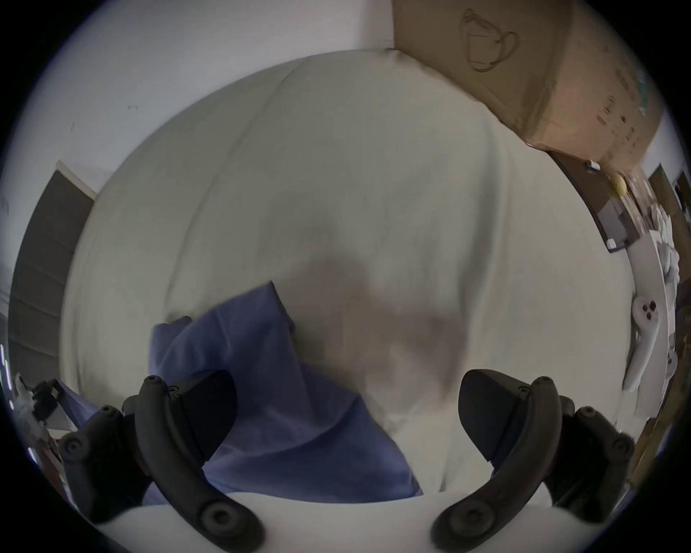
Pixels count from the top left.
(1) If I'm looking through this camera, how far away is the point at (x=465, y=351)? In mm, please. A rough figure will do. Reply in plain English.
Solution: 90 millimeters from the camera.
(2) How far is the point at (x=438, y=158) from the point at (x=186, y=233)? In mm, please. A rough figure will do. Reply in plain English.
Solution: Around 214 millimeters.
(3) Say the depth of the point at (x=300, y=297). In mm, please. A rough figure will do. Reply in plain English.
Solution: It's roughly 108 millimeters from the lens.
(4) Estimate the camera's range to the point at (x=438, y=158). In mm, please. A rough figure will do. Reply in plain English.
Solution: Close to 131 millimeters.
(5) Is it the point at (x=393, y=374) or the point at (x=290, y=204) that's closer to the camera? Reply in plain English.
Solution: The closer one is the point at (x=393, y=374).
(6) Report the depth value at the point at (x=186, y=233). In mm, please. A rough figure will do. Reply in plain English.
Solution: Roughly 136 millimeters from the viewpoint.
(7) Checking: how far is the point at (x=393, y=374) from the point at (x=392, y=132)? In mm, please. A rough figure will do. Reply in plain English.
Solution: That's roughly 182 millimeters.
(8) Using depth, how far is the point at (x=300, y=297) from the point at (x=465, y=351)? In mm, please. A rough figure will do. Reply in plain English.
Solution: They're about 93 millimeters apart.
